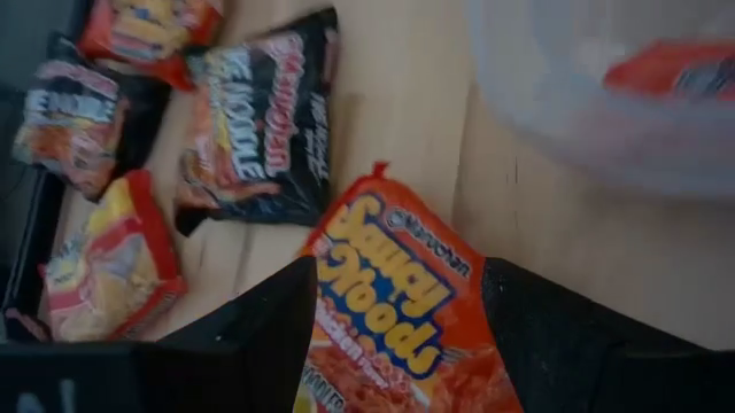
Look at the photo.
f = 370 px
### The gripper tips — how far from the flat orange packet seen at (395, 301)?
I estimate 0.070 metres.

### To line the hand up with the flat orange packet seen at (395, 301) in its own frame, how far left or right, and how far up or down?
It's 0.002 metres right and 0.045 metres down in the gripper's frame.

